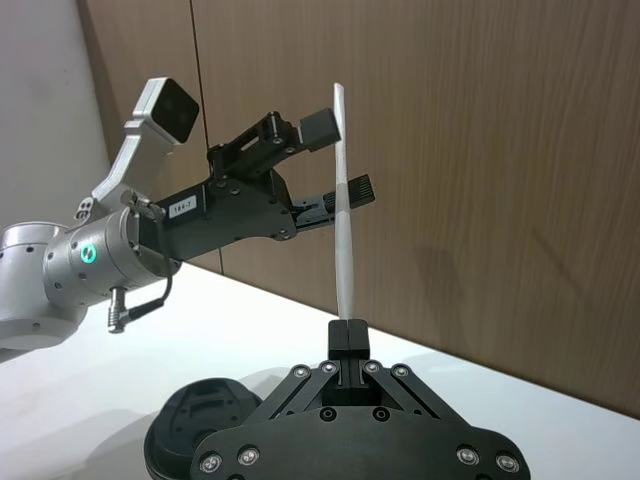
Looking at this photo, what's the depth of pixel <265, 354> in inches? A rough figure will do. Just the number. Answer: 21
How much more depth does pixel <48, 124> have than pixel <178, 229> in inches? A rough figure will do. Just the number. Answer: 22
what is distance of pixel <301, 305> to the camera
In inches, please. A rough figure will do. Just the number. Answer: 25
How far away does pixel <210, 185> sit from the point where this was shot in inches? A rough figure will do. Just the number. Answer: 9
Depth of pixel <39, 464> from the viewer in inches? A rough figure will do. Just the number. Answer: 15
What is the depth value of pixel <482, 258> in inches? A rough figure will do. Just the number. Answer: 18
